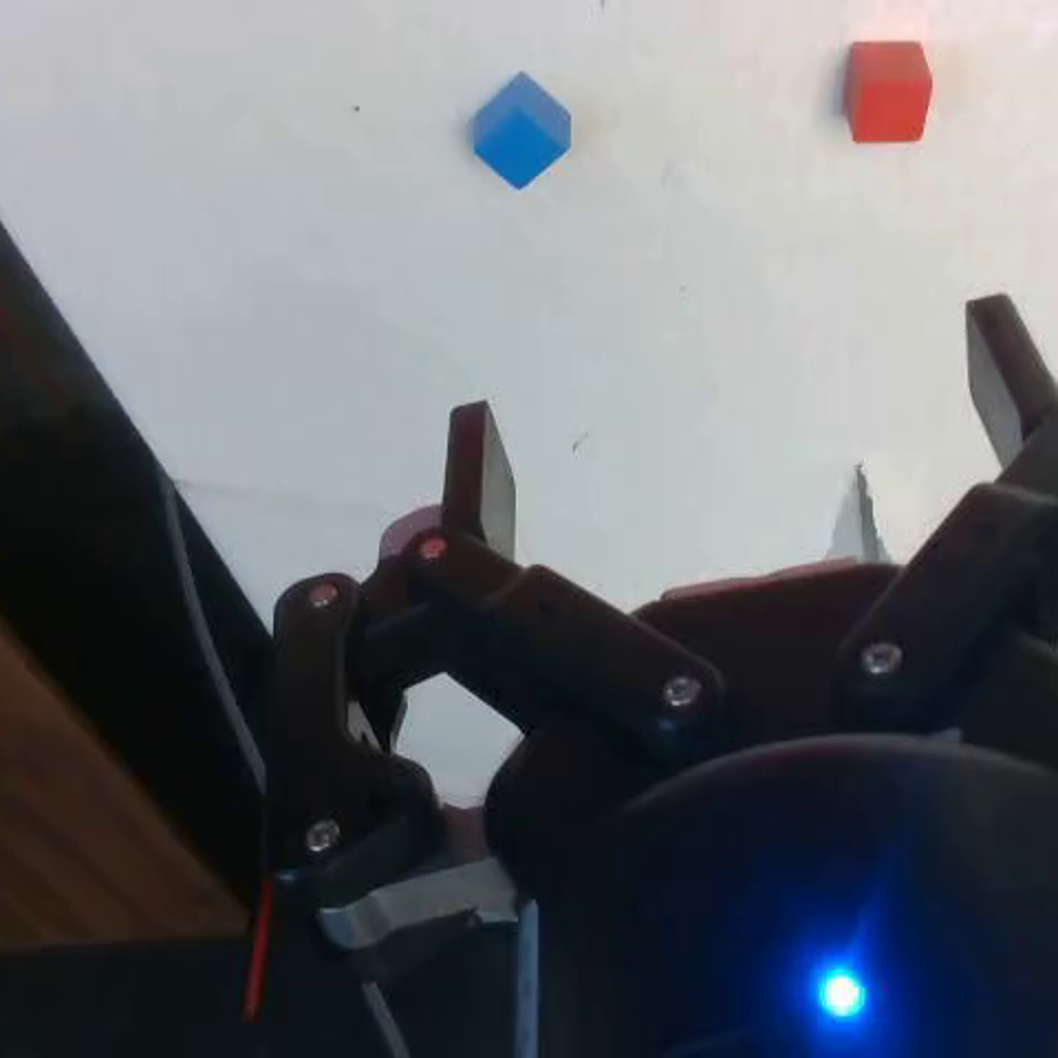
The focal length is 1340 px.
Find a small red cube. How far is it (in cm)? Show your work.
Position in the image: (891, 78)
Endpoints: (847, 92), (931, 92)
Size in the image = 931 - 847 = 84 px
Physical size ≈ 3.2 cm
Depth = focal length × physical size / size in the image = 1340 × 3.2 / 84 = 51.0 cm
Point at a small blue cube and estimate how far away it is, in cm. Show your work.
Position in the image: (523, 126)
Endpoints: (488, 164), (554, 99)
Size in the image = √((554 - 488)² + (164 - 99)²) = 93 px
Physical size ≈ 3.9 cm
Depth = focal length × physical size / size in the image = 1340 × 3.9 / 93 = 56.2 cm
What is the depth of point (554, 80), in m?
0.567
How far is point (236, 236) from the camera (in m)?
0.630
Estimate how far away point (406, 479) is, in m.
0.753
